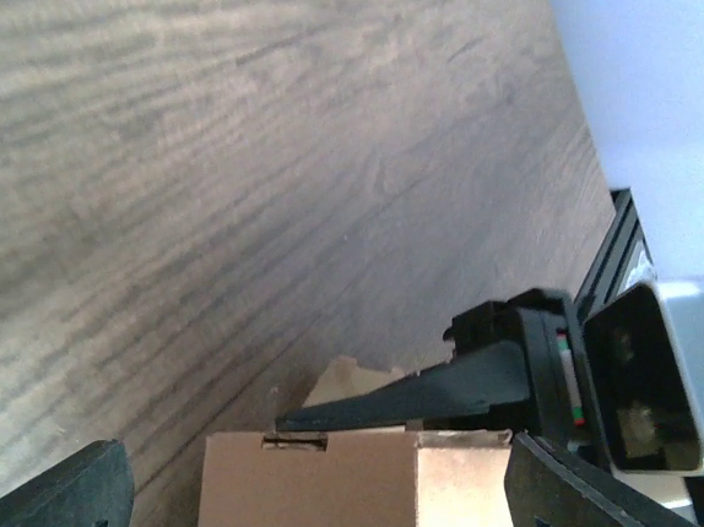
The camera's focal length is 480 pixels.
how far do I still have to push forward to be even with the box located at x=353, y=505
Approx. 17 mm.
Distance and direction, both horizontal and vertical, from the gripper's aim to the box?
Shift it 9 mm right and 30 mm down.
